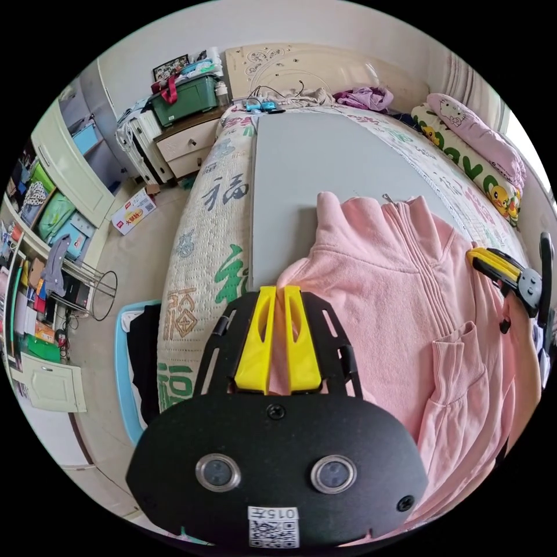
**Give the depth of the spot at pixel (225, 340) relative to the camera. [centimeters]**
7.7 centimeters

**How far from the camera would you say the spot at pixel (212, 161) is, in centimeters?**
34.6 centimeters

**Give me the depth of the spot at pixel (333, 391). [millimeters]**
55 millimeters

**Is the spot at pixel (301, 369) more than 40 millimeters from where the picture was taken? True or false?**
true

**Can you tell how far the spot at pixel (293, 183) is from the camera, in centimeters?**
24.3 centimeters

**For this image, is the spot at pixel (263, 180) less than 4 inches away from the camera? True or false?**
false

